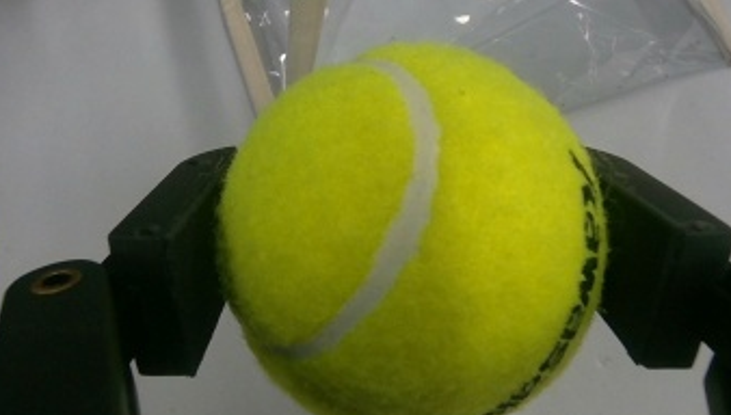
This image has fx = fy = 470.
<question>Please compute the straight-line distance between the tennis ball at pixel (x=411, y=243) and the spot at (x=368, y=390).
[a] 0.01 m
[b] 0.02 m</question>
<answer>[b] 0.02 m</answer>
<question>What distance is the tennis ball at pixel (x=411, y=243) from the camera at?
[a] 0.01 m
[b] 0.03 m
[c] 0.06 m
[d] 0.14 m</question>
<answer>[c] 0.06 m</answer>
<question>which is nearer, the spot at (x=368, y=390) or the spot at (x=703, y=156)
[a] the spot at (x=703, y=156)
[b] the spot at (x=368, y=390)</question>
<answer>[b] the spot at (x=368, y=390)</answer>
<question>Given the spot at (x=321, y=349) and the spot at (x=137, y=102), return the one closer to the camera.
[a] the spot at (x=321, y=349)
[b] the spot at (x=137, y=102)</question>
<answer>[a] the spot at (x=321, y=349)</answer>
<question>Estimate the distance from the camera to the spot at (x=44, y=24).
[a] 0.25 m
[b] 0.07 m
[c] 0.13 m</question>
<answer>[a] 0.25 m</answer>
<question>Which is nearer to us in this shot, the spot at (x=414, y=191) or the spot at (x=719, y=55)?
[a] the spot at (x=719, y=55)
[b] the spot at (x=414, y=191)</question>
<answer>[b] the spot at (x=414, y=191)</answer>
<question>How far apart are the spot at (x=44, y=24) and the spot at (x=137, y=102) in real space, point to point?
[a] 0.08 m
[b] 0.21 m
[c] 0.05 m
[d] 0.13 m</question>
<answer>[a] 0.08 m</answer>
